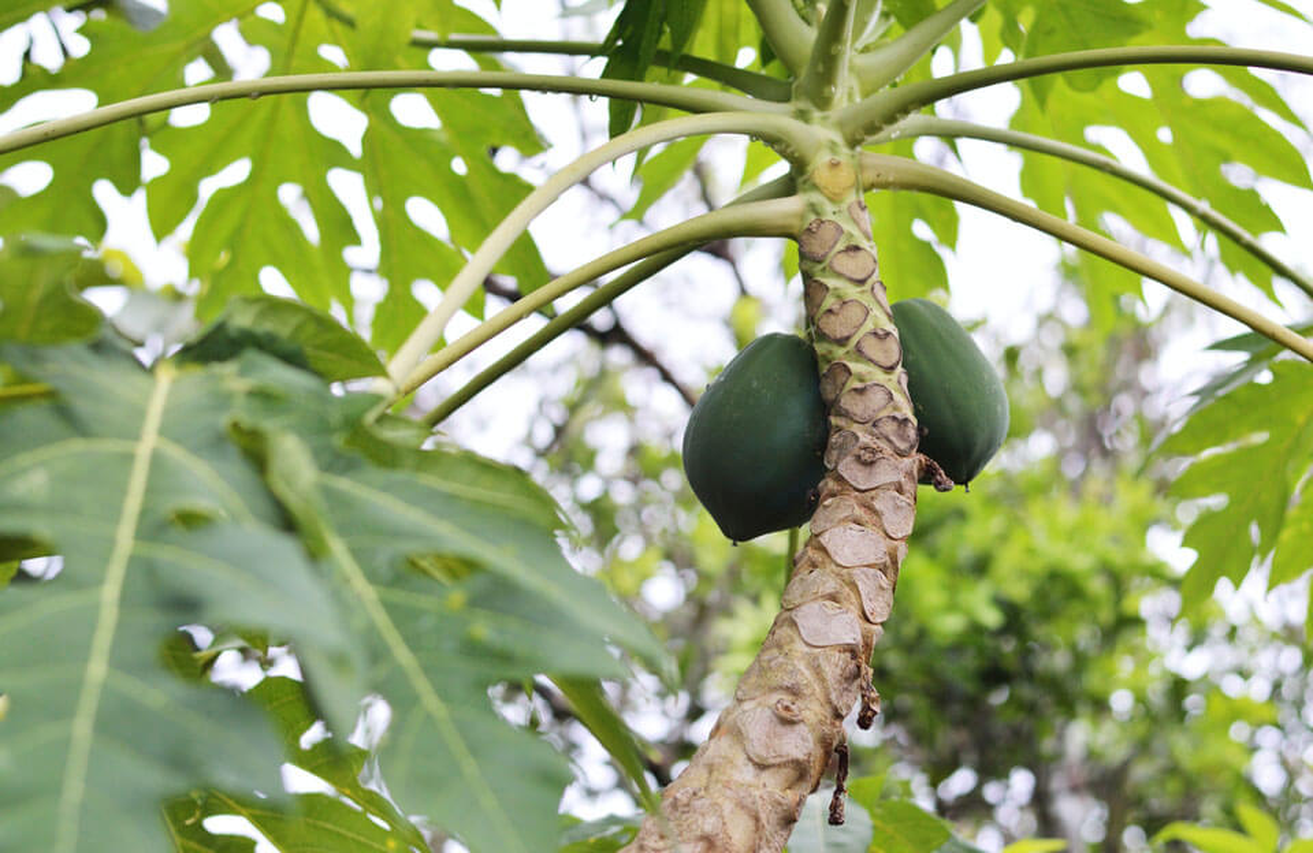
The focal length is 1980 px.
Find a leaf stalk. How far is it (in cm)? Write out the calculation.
Location: (568, 178)
Edge pixels: (387, 367), (781, 116)
Span in the image = √((781 − 387)² + (367 − 116)²) = 467 px
Physical span ≈ 37.0 cm
Depth = focal length × physical span ÷ span in the image = 1980 × 37.0 ÷ 467 = 156.9 cm
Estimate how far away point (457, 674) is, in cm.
111.8
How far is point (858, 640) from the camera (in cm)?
150.7
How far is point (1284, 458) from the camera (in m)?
2.330
